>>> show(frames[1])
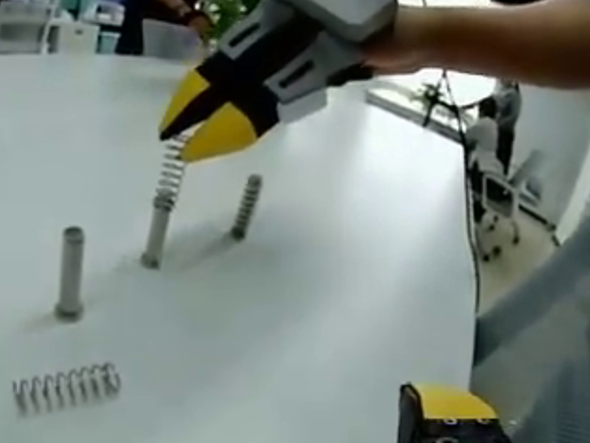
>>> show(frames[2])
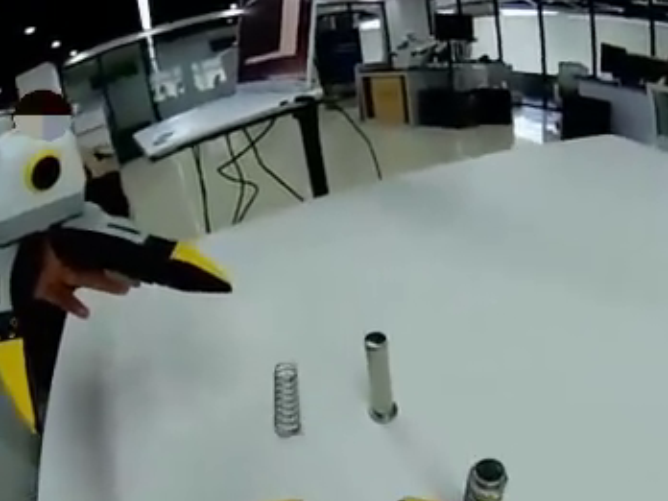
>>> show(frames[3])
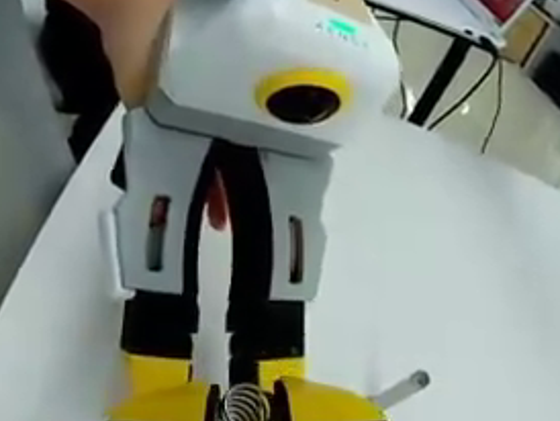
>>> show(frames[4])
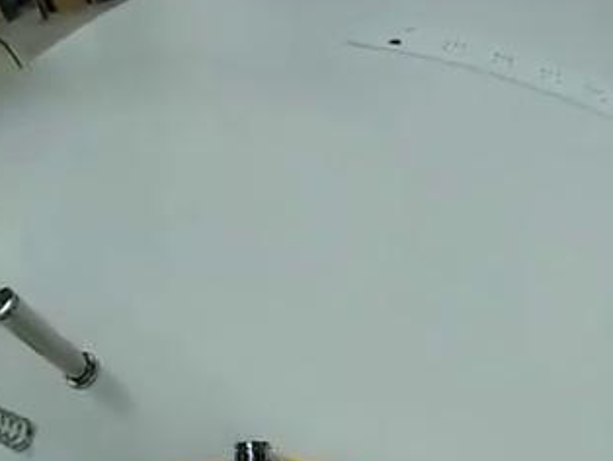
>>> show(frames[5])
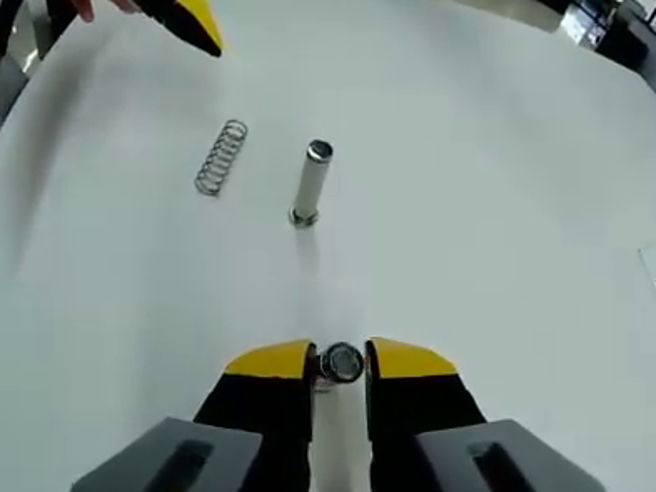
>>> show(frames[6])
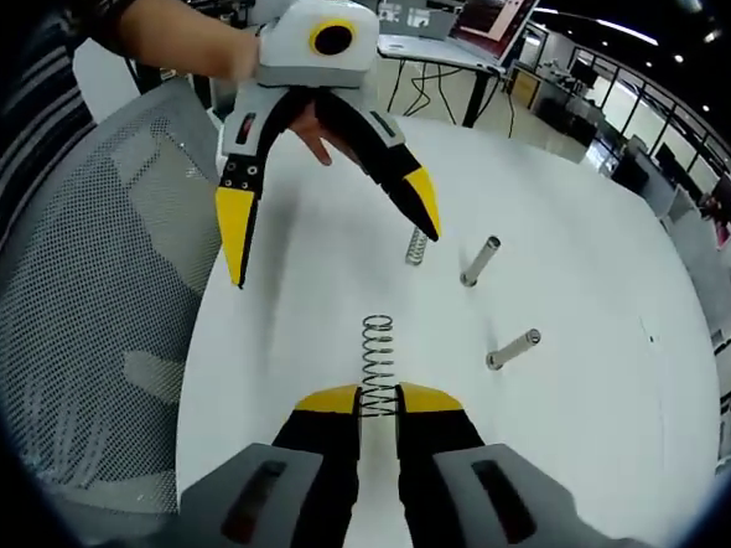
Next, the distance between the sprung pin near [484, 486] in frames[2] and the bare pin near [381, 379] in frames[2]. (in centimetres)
The sprung pin near [484, 486] in frames[2] and the bare pin near [381, 379] in frames[2] are 9.2cm apart.
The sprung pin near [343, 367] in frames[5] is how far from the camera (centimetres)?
The sprung pin near [343, 367] in frames[5] is at a depth of 12.3cm.
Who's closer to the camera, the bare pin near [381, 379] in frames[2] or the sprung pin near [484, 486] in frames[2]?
Between the sprung pin near [484, 486] in frames[2] and the bare pin near [381, 379] in frames[2], the nearer to the camera turns out to be the sprung pin.
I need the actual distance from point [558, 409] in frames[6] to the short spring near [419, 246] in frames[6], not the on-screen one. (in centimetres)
Measured point to point, point [558, 409] in frames[6] and the short spring near [419, 246] in frames[6] are 21.1cm apart.
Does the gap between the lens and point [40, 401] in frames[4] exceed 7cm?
Yes
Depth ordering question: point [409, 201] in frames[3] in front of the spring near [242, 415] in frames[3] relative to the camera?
No
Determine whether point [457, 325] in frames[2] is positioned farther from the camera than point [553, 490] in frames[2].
Yes
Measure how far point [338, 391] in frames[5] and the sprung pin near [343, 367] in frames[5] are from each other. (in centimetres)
In the real scene, point [338, 391] in frames[5] and the sprung pin near [343, 367] in frames[5] are separated by 4.7cm, point to point.
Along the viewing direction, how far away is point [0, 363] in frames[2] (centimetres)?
In camera coordinates, point [0, 363] in frames[2] has a depth of 14.8cm.
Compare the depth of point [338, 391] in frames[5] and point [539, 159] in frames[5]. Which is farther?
Seen from the camera, of point [338, 391] in frames[5] and point [539, 159] in frames[5] the further one is point [539, 159] in frames[5].
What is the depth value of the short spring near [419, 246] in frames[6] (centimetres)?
In camera coordinates, the short spring near [419, 246] in frames[6] has a depth of 24.9cm.
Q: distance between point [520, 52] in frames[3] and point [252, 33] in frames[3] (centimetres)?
The distance from point [520, 52] in frames[3] to point [252, 33] in frames[3] is 529.6cm.
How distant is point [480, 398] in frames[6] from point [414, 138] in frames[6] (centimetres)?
Between point [414, 138] in frames[6] and point [480, 398] in frames[6], the distance is 40.1cm.
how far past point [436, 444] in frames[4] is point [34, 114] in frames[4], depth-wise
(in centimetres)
Behind point [436, 444] in frames[4], at a greater camera distance, sits point [34, 114] in frames[4], by 21.8cm.
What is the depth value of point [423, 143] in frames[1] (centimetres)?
The camera is separated from point [423, 143] in frames[1] by 133.1cm.
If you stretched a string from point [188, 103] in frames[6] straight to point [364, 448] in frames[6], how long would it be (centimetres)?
The estimated distance from point [364, 448] in frames[6] to point [188, 103] in frames[6] is 37.1cm.
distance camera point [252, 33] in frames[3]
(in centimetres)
The photo places point [252, 33] in frames[3] at a depth of 10.7cm.
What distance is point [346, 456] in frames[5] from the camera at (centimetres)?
The photo places point [346, 456] in frames[5] at a depth of 14.6cm.
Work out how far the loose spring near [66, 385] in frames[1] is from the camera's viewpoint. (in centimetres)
Along the camera's viewing axis, the loose spring near [66, 385] in frames[1] is 16.0cm out.
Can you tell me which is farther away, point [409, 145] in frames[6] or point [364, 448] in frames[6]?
Between point [364, 448] in frames[6] and point [409, 145] in frames[6], the one that lies farther from the camera is point [409, 145] in frames[6].
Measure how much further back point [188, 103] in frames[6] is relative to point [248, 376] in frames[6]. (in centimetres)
The range offset of point [188, 103] in frames[6] beyond point [248, 376] in frames[6] is 2.7cm.
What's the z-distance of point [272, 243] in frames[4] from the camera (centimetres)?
The camera is separated from point [272, 243] in frames[4] by 19.2cm.
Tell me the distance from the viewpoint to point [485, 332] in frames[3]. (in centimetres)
From where the picture was taken, point [485, 332] in frames[3] is about 35.2cm away.
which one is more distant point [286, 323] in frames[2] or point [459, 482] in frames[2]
Depth comparison of point [286, 323] in frames[2] and point [459, 482] in frames[2]: the farther is point [286, 323] in frames[2].
